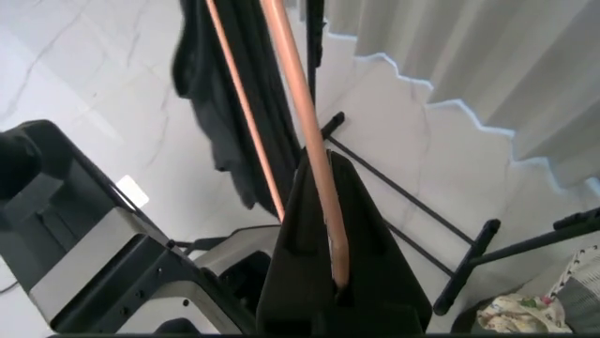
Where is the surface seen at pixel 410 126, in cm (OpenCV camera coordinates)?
(48.6, -18.4, 130.0)

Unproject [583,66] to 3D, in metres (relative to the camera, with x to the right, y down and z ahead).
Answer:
(0.861, -0.309, 0.896)

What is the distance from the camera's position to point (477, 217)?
1126 mm

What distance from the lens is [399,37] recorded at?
4.295 ft

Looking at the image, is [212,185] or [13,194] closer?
[13,194]

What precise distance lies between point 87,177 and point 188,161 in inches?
33.99

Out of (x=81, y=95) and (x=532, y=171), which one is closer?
(x=532, y=171)

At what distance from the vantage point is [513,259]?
105.1 cm

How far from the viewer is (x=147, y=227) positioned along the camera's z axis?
38.8 cm

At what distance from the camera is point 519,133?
3.913 feet

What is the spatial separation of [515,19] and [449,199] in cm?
63.8

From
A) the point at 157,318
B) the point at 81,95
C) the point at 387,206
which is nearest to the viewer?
the point at 157,318

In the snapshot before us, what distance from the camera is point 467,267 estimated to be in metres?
1.01

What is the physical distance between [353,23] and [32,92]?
1565 mm

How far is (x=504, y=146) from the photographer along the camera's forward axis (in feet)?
4.05

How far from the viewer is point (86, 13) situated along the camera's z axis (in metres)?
1.64

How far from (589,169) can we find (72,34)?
2.38 meters

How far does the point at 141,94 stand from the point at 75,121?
30.5cm

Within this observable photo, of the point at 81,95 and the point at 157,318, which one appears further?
the point at 81,95

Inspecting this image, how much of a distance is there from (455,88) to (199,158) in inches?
43.60

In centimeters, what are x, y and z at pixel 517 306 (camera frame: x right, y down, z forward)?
(41.5, 25.9, 56.0)

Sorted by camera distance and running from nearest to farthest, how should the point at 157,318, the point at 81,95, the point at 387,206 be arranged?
the point at 157,318, the point at 387,206, the point at 81,95

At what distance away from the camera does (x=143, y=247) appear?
0.37 m
